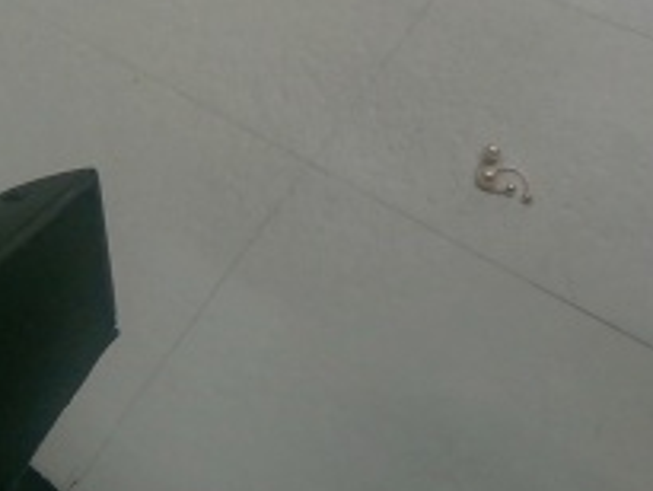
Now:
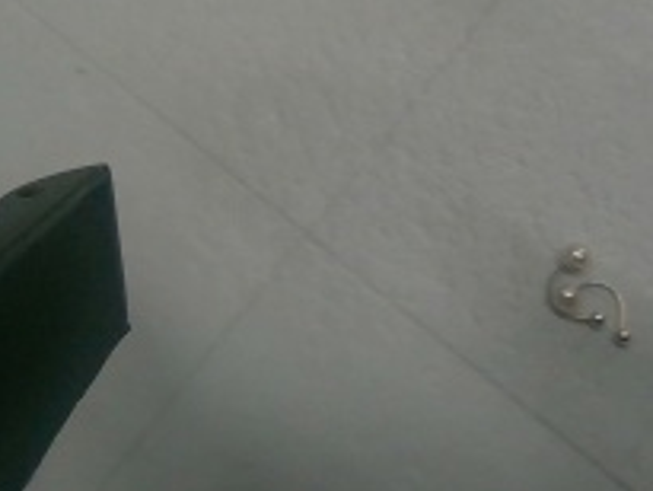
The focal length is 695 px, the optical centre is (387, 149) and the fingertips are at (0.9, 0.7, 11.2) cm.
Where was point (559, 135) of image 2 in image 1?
[473, 85]
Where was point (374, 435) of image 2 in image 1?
[369, 282]
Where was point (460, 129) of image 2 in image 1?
[407, 88]
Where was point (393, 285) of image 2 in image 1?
[372, 187]
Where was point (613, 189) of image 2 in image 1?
[512, 112]
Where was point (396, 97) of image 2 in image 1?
[362, 74]
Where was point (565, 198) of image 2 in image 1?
[481, 122]
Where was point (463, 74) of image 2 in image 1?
[406, 56]
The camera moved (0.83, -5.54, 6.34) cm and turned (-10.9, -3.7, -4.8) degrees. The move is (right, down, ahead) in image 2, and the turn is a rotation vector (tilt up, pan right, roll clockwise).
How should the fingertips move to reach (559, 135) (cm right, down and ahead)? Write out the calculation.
Match in image 1: (473, 85)
Lens distortion: small
With the camera's turn undone = (473, 85) rotated by (10.9, 3.7, 4.8) degrees = (534, -44)
Parallax in y = -44 - 135 = -179 px
Pixels from centre = -44 - 149 = -193 px
Depth = (focal length * move down - pixels from centre * move ahead) / parallax = (695 * (-5.54) - (-193) * 6.34) / (-179) = (-3850.3 - (-1223.62)) / (-179) = -2626.68 / (-179) = 14.7 cm
Right of the camera = (x - centre x) * depth / focal length = (559 - 387) * 14.7 / 695 = 3.6 cm
Down from the camera = (y - centre y) * depth / focal length = (135 - 149) * 14.7 / 695 = -0.3 cm
From the fingertips = (right, down, depth) - fingertips = (3.6, -0.3, 14.7) - (0.9, 0.7, 11.2) = (2.7, -1.0, 3.5) cm
Between the fingers? no
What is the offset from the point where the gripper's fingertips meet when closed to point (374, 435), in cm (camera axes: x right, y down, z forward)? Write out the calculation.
Match in image 1: (369, 282)
Lens distortion: small
With the camera's turn undone = (369, 282) rotated by (10.9, 3.7, 4.8) degrees = (409, 148)
Parallax in y = 148 - 435 = -287 px
Pixels from centre = 148 - 149 = -1 px
Depth = (focal length * move down - pixels from centre * move ahead) / parallax = (695 * (-5.54) - (-1) * 6.34) / (-287) = (-3850.3 - (-6.34)) / (-287) = -3843.96 / (-287) = 13.4 cm
Right of the camera = (x - centre x) * depth / focal length = (374 - 387) * 13.4 / 695 = -0.3 cm
Down from the camera = (y - centre y) * depth / focal length = (435 - 149) * 13.4 / 695 = 5.5 cm
From the fingertips = (right, down, depth) - fingertips = (-0.3, 5.5, 13.4) - (0.9, 0.7, 11.2) = (-1.2, 4.8, 2.2) cm
Between the fingers? no
